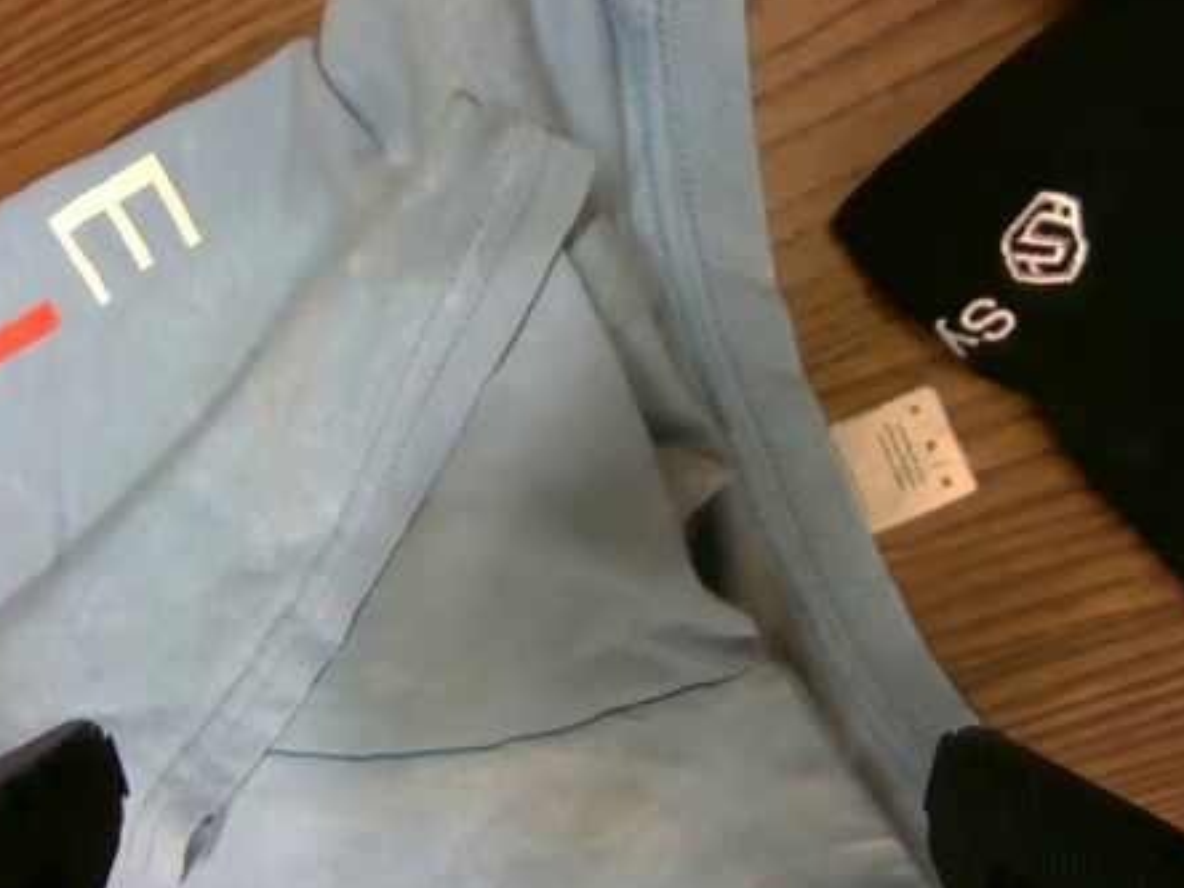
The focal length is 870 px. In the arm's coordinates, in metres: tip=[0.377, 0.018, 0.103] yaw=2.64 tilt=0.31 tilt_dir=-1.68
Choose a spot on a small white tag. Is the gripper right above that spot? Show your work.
Small white tag: at (900, 454)
Where the gripper would land: (580, 541)
Offset right in the picture ≈ 0.069 m
Offset up in the picture ≈ 0.021 m
Picture right, in the arm's axes = (cos(yaw), sin(yaw)) = (cos(2.64), sin(2.64)) = (-0.877, 0.481)
Picture up, in the arm's axes = (-sin(yaw), cos(yaw)) = (-0.481, -0.877)
Move = offset right · picture right + offset up · picture up = 0.069 · (-0.877, 0.481) + 0.021 · (-0.481, -0.877) = (-0.071, 0.015) m
New position = tip + move = (0.377, 0.018) + (-0.071, 0.015) = (0.306, 0.033) m
Length of the move = √((-0.071)² + 0.015²) = 0.073 m
Lined up (within 0.02 m)? 0.073 ≥ 0.02, so no
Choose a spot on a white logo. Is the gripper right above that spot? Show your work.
White logo: at (1044, 246)
Where the gripper would land: (580, 541)
Offset right in the picture ≈ 0.089 m
Offset up in the picture ≈ 0.065 m
Picture right, in the arm's axes = (cos(yaw), sin(yaw)) = (cos(2.64), sin(2.64)) = (-0.877, 0.481)
Picture up, in the arm's axes = (-sin(yaw), cos(yaw)) = (-0.481, -0.877)
Move = offset right · picture right + offset up · picture up = 0.089 · (-0.877, 0.481) + 0.065 · (-0.481, -0.877) = (-0.109, -0.014) m
New position = tip + move = (0.377, 0.018) + (-0.109, -0.014) = (0.268, 0.004) m
Length of the move = √((-0.109)² + (-0.014)²) = 0.110 m
Lined up (within 0.02 m)? 0.110 ≥ 0.02, so no
